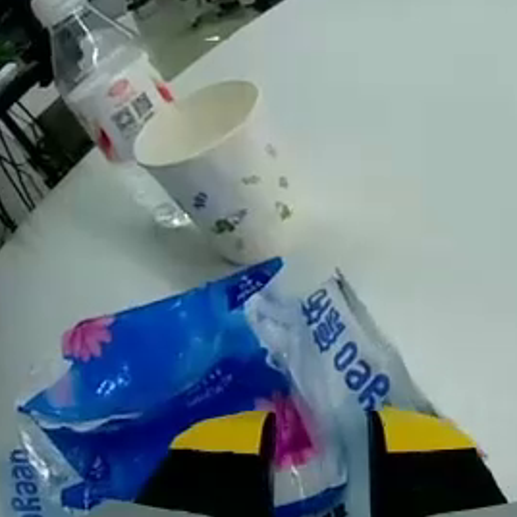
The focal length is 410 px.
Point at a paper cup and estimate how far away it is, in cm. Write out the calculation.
Pixel: (220, 116)
Opposite edges: (173, 197), (283, 155)
Apparent size = √((283 − 173)² + (197 − 155)²) = 118 px
Actual size ≈ 5.5 cm
Depth = focal length × actual size ÷ apparent size = 410 × 5.5 ÷ 118 = 19.1 cm
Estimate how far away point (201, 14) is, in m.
4.112
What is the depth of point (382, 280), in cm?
18.6
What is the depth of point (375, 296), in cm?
18.1
